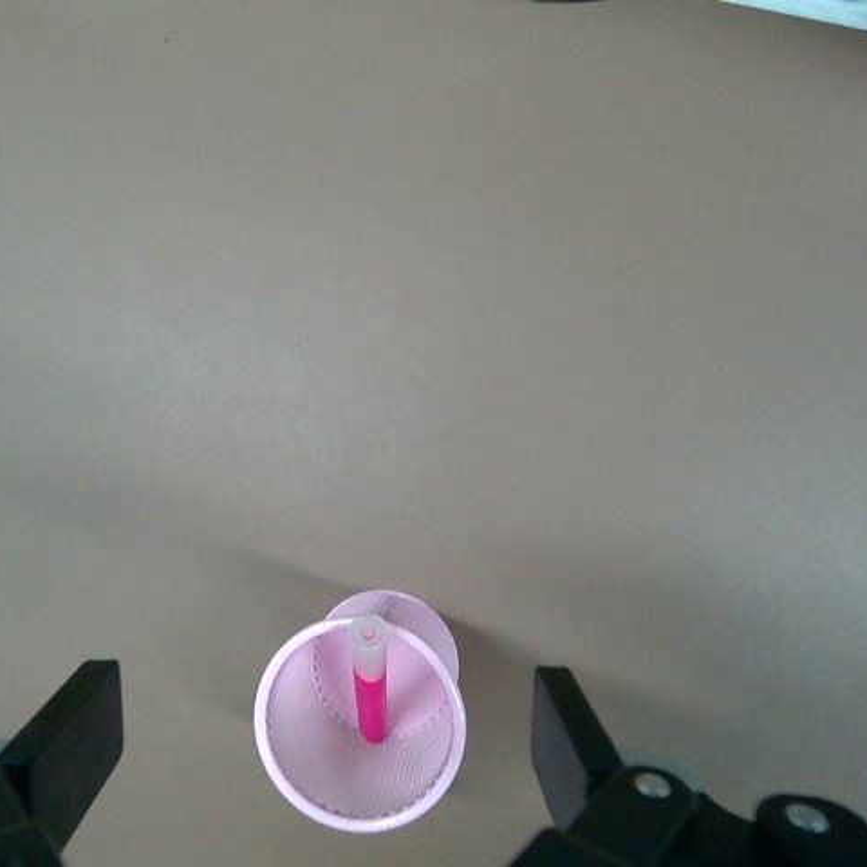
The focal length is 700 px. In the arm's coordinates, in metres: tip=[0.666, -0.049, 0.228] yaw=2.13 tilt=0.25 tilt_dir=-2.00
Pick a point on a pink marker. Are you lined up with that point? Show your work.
Pink marker: at (369, 631)
Spot straight below the gripper: (392, 627)
Offset right in the picture ≈ -0.008 m
Offset up in the picture ≈ 0.000 m
Picture right, in the arm's axes = (cos(yaw), sin(yaw)) = (cos(2.13), sin(2.13)) = (-0.531, 0.848)
Picture up, in the arm's axes = (-sin(yaw), cos(yaw)) = (-0.848, -0.531)
Move = offset right × picture right + offset up × picture up = -0.008 × (-0.531, 0.848) + 0.000 × (-0.848, -0.531) = (0.004, -0.007) m
Target = tip + move = (0.666, -0.049) + (0.004, -0.007) = (0.670, -0.056) m
Length of the move = √(0.004² + (-0.007)²) = 0.008 m
Lined up (within 0.02 m)? 0.008 < 0.02, so yes
